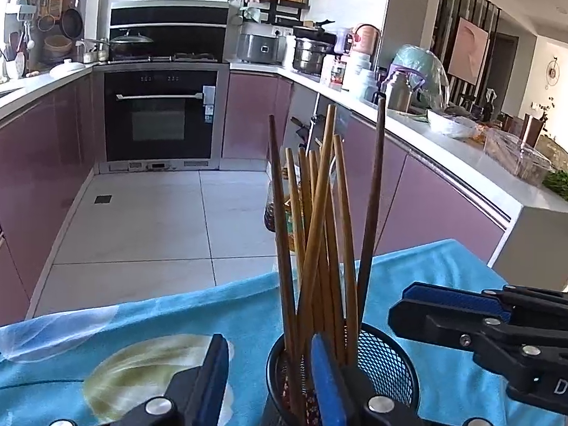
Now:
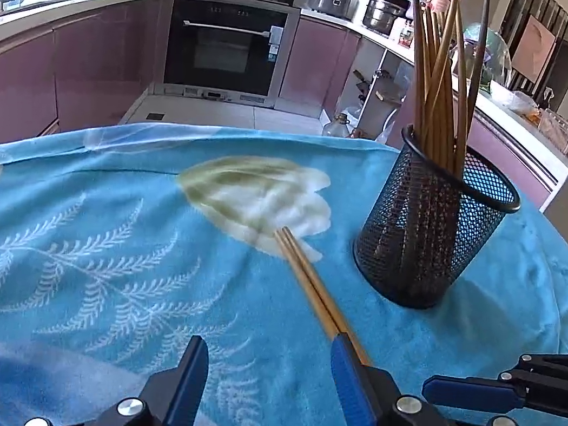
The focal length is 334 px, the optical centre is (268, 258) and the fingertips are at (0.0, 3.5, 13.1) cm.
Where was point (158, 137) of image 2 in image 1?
[62, 336]
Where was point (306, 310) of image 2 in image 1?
out of view
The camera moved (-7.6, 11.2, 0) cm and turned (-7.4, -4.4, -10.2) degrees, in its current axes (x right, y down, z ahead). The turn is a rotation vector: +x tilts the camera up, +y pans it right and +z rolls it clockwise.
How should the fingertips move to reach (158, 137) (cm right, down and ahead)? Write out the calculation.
Match in image 1: (62, 336)
Lens distortion: too large to triangulate
Depth ≈ 27.5 cm
Right of the camera ≈ -9.9 cm
Down from the camera ≈ -10.8 cm
Offset = (right, down, depth) − fingertips = (-9.9, -10.8, 27.5) − (0.0, 3.5, 13.1) = (-9.9, -14.3, 14.4) cm
If I closed now, would that point be between the fingertips? no
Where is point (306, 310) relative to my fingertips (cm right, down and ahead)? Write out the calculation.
Match in image 1: out of view, so can't triangulate
Depth ≈ 19.6 cm
Right of the camera = (x − centre x) × depth / focal length = (306 − 268) × 19.6 / 334 = 2.2 cm
Down from the camera = (y − centre y) × depth / focal length = (310 − 258) × 19.6 / 334 = 3.1 cm
Offset = (right, down, depth) − fingertips = (2.2, 3.1, 19.6) − (0.0, 3.5, 13.1) = (2.2, -0.4, 6.5) cm
If I closed now, would that point be between the fingertips? no
